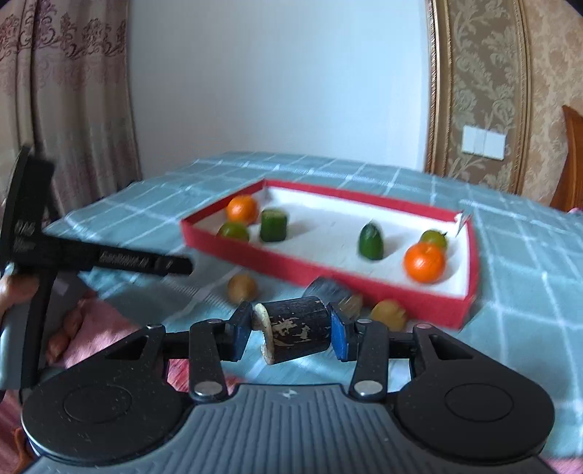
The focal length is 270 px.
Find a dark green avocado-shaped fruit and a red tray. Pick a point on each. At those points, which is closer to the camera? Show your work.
Dark green avocado-shaped fruit: at (371, 247), depth ~ 27.6 cm
Red tray: at (327, 219), depth ~ 36.9 cm
Comparison: 27.6 < 36.9
Closer to the camera: dark green avocado-shaped fruit
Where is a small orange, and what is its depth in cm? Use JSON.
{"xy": [423, 262], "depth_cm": 23.1}
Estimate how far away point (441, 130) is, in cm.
71.5
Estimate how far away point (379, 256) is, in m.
0.28
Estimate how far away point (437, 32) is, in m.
0.56
